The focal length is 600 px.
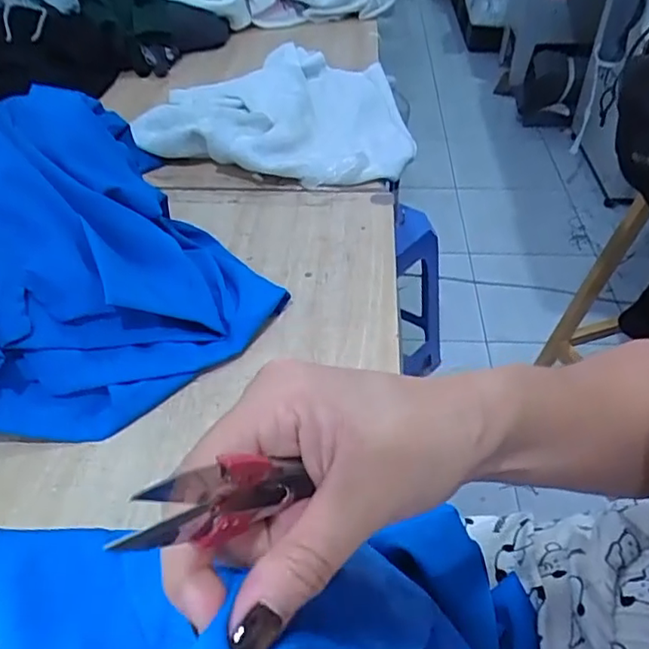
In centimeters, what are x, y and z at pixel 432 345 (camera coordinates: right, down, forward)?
(26.6, 5.1, 148.1)

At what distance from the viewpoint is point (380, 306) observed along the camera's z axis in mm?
587

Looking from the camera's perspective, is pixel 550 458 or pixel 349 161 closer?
pixel 550 458

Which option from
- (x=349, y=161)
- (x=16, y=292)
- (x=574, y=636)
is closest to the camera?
(x=574, y=636)

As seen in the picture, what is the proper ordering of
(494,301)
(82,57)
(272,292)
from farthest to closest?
(494,301)
(82,57)
(272,292)

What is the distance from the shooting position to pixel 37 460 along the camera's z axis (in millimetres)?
462

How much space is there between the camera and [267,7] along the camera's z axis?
1.079 meters

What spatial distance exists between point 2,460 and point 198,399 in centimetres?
15.5

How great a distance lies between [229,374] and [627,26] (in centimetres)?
153.2

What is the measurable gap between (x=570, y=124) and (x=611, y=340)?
3.945 feet

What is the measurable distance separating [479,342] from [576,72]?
1195 mm

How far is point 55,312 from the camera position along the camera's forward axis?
19.20 inches

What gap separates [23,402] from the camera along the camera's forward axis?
1.547ft

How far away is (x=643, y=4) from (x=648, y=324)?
2.649 feet

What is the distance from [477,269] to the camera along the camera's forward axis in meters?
1.796

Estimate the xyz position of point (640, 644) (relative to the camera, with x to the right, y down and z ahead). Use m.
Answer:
(0.169, 0.171, 0.320)

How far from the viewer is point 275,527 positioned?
19.3 centimetres

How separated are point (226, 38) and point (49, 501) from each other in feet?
2.864

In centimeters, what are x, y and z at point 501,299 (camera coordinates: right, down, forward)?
(51.3, -7.3, 173.5)

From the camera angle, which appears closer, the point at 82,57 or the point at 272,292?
the point at 272,292

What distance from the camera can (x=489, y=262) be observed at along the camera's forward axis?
1.824 meters

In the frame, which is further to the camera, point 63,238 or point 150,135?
point 150,135

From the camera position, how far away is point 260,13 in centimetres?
107.9
